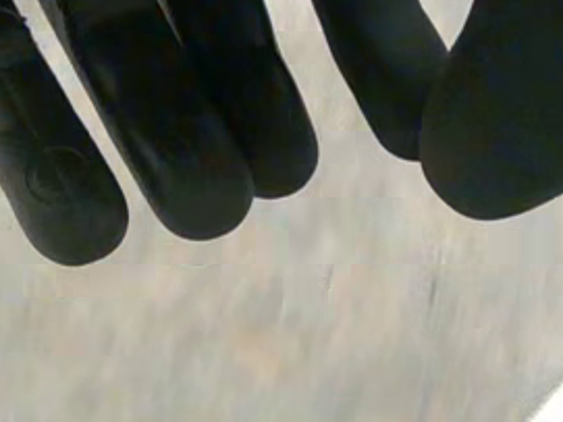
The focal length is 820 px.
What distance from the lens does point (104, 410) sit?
480 mm

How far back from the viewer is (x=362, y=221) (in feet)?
1.65

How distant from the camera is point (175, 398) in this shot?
0.48 meters

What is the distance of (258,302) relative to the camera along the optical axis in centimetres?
49.4

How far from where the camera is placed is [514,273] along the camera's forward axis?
510mm

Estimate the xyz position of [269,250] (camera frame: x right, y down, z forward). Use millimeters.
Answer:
(-8, 24, 496)

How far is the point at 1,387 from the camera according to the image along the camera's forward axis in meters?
0.48

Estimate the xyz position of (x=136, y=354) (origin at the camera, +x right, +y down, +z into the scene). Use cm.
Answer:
(-8.7, 8.6, 48.5)

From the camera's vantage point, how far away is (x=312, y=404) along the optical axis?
492 mm

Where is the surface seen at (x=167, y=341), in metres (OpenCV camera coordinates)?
(-0.068, 0.079, 0.487)

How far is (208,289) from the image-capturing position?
491 mm

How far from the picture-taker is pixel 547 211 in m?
0.51
